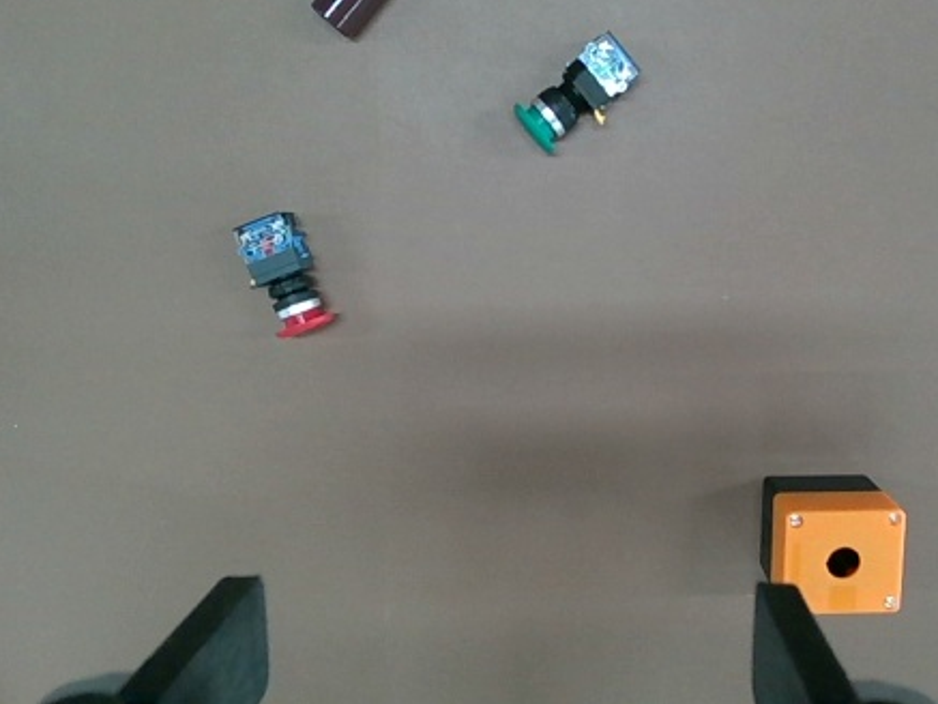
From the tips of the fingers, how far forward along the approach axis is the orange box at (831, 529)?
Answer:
About 351 mm, forward only.
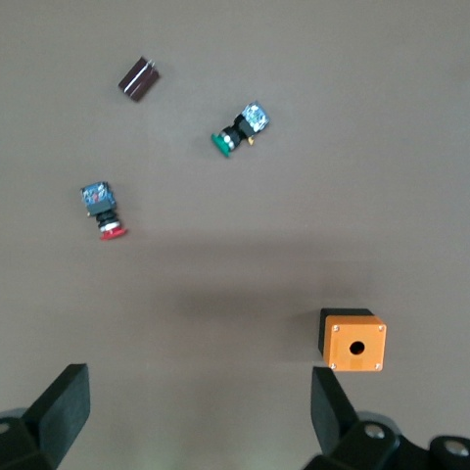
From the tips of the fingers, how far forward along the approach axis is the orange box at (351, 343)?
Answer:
About 353 mm, forward only.
